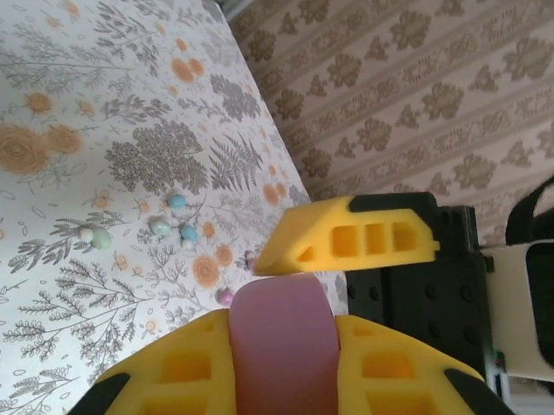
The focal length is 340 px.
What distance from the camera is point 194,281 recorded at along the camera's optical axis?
389 millimetres

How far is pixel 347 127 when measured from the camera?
694 millimetres

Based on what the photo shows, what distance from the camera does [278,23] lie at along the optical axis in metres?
0.709

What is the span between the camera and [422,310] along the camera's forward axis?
14.8 centimetres

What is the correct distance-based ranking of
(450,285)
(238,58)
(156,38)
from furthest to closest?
(238,58), (156,38), (450,285)

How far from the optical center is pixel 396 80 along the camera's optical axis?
63.2 cm

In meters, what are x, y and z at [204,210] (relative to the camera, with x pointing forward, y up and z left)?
(0.445, -0.003, 0.094)

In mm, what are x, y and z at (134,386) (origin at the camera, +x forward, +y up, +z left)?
(62, -33, 26)

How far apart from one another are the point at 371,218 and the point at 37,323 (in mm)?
268

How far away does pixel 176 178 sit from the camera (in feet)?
1.388

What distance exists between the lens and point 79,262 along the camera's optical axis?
0.297m

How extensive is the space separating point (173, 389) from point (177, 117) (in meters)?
0.450

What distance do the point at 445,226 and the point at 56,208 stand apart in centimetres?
30.7

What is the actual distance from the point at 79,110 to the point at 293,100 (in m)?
0.472

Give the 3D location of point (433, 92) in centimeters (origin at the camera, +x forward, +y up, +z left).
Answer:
(60.8, 20.8, -28.3)

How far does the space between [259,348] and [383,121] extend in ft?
2.148

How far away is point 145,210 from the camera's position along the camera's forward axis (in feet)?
1.214

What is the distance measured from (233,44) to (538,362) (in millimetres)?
702

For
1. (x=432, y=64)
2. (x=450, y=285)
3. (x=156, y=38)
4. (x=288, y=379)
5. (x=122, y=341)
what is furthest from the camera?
(x=432, y=64)

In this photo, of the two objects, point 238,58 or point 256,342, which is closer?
point 256,342

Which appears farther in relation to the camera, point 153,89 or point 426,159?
point 426,159

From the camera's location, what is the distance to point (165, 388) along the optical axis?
0.061m

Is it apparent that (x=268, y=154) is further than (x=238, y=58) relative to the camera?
No
